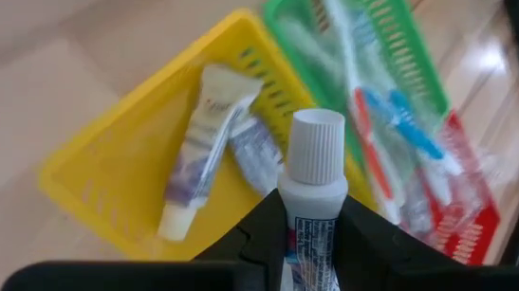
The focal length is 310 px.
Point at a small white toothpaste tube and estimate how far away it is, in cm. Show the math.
Pixel: (230, 89)
Opposite edges: (171, 240), (234, 72)
Apparent size = sqrt((234 - 171)^2 + (240 - 72)^2) = 179 px
True size ≈ 10.0 cm
Depth = focal length * true size / apparent size = 310 * 10.0 / 179 = 17.3 cm
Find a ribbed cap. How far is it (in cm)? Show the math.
Pixel: (316, 147)
Opposite edges: (288, 146), (343, 146)
Apparent size = 343 - 288 = 55 px
True size ≈ 1.6 cm
Depth = focal length * true size / apparent size = 310 * 1.6 / 55 = 9.0 cm
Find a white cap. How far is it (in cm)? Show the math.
Pixel: (178, 215)
Opposite edges: (172, 240), (181, 206)
Apparent size = sqrt((181 - 172)^2 + (240 - 206)^2) = 35 px
True size ≈ 2.0 cm
Depth = focal length * true size / apparent size = 310 * 2.0 / 35 = 17.7 cm
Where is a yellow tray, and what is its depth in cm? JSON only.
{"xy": [105, 174], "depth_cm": 16.2}
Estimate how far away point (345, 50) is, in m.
0.193
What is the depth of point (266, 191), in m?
0.193
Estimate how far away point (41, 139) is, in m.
0.148
